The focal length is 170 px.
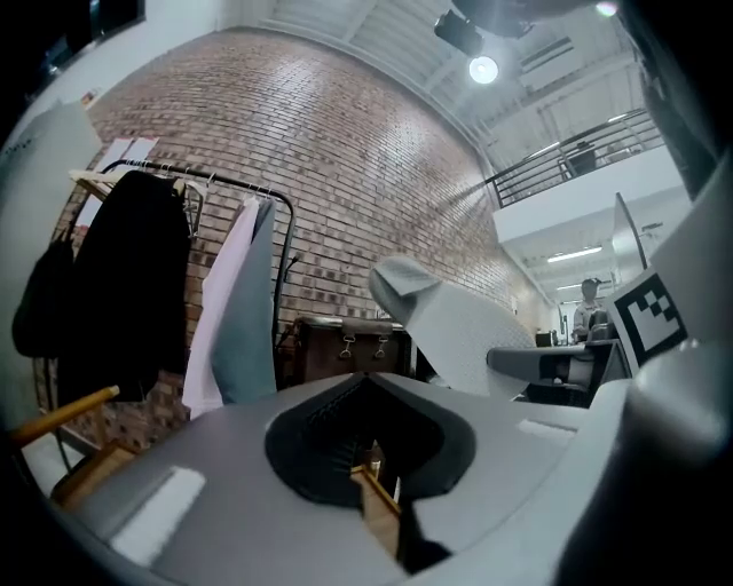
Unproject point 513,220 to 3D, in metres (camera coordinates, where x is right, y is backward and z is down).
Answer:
(2.465, -2.259, -1.174)

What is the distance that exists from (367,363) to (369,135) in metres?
1.78

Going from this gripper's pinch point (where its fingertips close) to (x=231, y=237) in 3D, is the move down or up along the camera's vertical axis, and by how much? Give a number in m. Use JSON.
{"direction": "up", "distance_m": 0.176}

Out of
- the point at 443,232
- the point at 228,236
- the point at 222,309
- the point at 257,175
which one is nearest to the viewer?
the point at 222,309

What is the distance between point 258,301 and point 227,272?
0.301ft

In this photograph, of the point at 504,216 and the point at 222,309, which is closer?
the point at 222,309

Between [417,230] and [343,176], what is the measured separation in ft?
2.29

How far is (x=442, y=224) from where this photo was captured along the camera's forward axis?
5.067 feet

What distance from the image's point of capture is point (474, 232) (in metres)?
1.94

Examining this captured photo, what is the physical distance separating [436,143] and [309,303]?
2.81 metres

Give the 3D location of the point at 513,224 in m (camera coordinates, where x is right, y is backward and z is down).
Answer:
(2.448, -2.260, -1.090)

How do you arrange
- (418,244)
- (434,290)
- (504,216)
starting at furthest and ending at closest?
1. (504,216)
2. (418,244)
3. (434,290)

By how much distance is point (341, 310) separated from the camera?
0.91m

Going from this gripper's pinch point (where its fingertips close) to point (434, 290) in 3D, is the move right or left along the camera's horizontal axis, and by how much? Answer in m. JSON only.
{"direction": "right", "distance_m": 0.090}

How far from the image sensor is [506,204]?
271.7 centimetres

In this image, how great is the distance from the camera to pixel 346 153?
1.08 metres

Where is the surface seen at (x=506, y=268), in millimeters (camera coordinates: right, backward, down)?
(2424, -2495, -379)

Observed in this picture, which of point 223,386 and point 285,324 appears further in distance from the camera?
point 285,324

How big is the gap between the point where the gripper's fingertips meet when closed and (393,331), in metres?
0.41

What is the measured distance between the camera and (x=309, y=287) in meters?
0.83

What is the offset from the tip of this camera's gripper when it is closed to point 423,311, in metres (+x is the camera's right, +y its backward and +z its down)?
(0.074, -0.130, -0.022)

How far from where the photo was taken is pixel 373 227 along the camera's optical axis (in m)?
1.10

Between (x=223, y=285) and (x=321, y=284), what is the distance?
1.885ft

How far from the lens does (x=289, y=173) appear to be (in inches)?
33.22

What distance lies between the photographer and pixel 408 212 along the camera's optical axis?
1303mm

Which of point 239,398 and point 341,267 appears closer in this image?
point 239,398

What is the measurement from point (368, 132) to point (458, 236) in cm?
137.3
